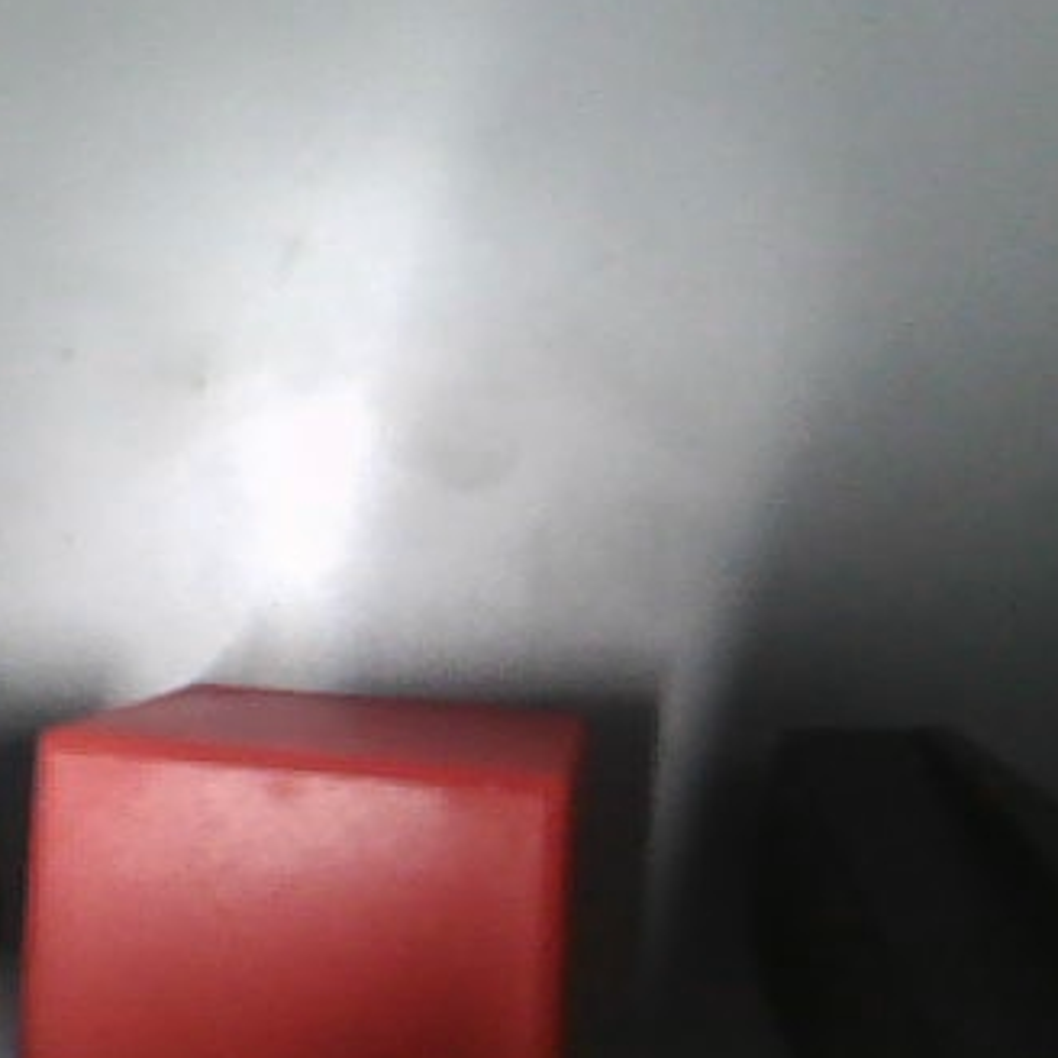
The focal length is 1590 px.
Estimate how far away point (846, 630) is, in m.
0.134
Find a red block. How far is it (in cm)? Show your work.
Pixel: (298, 946)
Endpoints: (28, 964), (563, 992)
Span in pixels = √((563 − 28)² + (992 − 964)²) = 536 px
Actual span ≈ 3.4 cm
Distance from the camera = focal length × actual span ÷ span in pixels = 1590 × 3.4 ÷ 536 = 10.1 cm
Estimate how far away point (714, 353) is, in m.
0.138
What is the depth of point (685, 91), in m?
0.140
